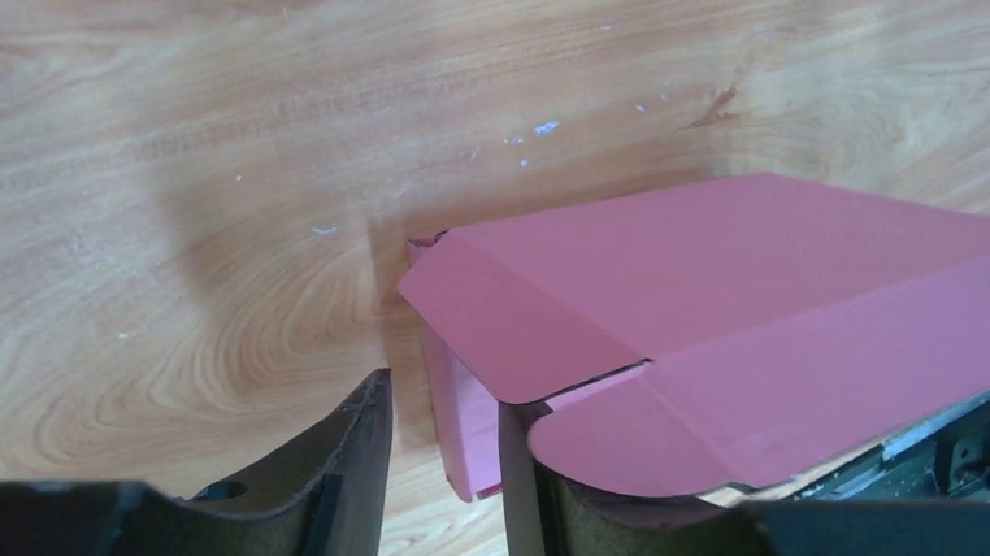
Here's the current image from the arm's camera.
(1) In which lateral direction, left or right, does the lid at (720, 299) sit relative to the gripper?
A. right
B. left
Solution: A.
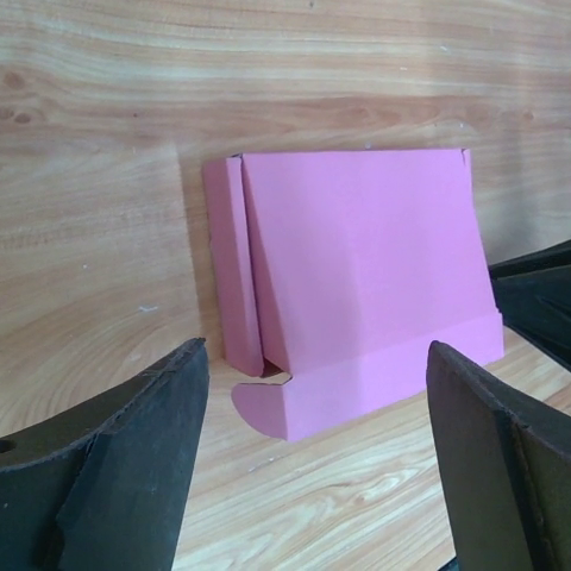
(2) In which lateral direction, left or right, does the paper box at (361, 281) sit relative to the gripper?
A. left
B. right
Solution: B.
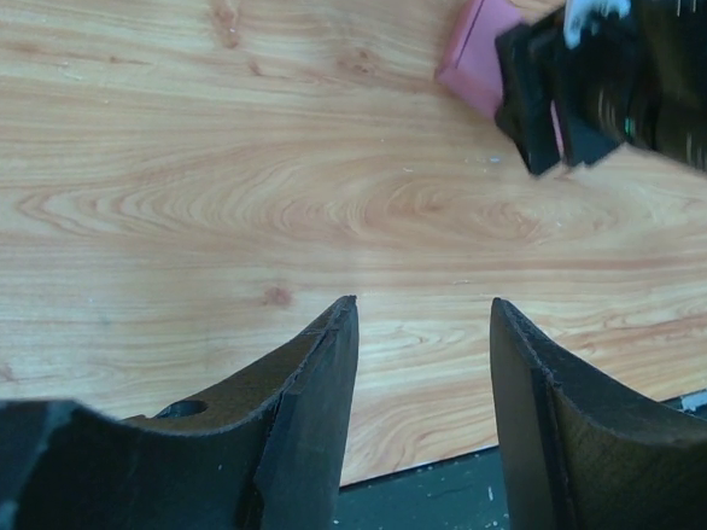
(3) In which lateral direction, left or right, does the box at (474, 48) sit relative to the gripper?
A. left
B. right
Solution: B.
